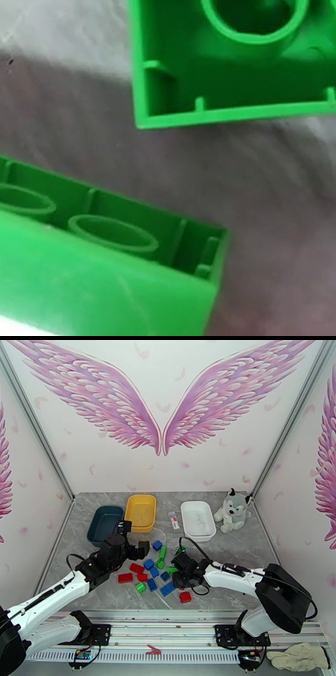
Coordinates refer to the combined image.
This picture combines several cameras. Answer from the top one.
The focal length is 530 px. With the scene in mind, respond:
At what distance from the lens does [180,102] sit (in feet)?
0.252

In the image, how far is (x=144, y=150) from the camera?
0.289ft

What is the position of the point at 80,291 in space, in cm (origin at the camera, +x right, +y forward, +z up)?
(-1.0, 5.8, -1.4)

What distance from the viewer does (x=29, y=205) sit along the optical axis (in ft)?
0.242

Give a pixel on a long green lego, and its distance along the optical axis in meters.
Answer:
(5, 269), 0.060 meters

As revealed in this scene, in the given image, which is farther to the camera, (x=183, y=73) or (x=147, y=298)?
(x=183, y=73)

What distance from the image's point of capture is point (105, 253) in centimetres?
5.8

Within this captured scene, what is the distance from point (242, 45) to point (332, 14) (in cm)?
1.3

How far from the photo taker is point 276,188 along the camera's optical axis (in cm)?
8.5

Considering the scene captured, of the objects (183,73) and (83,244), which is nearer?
(83,244)

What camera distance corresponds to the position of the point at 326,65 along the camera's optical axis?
0.077m

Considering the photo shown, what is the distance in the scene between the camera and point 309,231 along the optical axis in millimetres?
85

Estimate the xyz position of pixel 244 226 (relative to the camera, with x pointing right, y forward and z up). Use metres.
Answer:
(0.012, 0.086, -0.009)

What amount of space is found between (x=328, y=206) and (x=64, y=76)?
4.9 cm

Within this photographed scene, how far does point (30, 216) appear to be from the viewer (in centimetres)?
6.5
